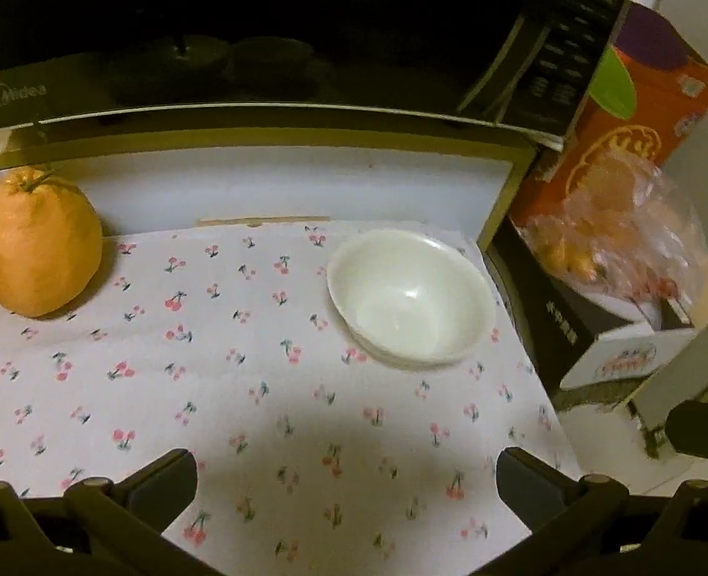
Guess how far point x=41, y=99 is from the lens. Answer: It's roughly 22.4cm from the lens.
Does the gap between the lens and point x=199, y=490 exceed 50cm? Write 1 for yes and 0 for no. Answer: 0
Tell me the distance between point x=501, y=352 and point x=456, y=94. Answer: They're about 19.7cm apart.
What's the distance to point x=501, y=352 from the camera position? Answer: That's 34.7cm.
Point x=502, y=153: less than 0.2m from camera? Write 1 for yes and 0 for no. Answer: 0
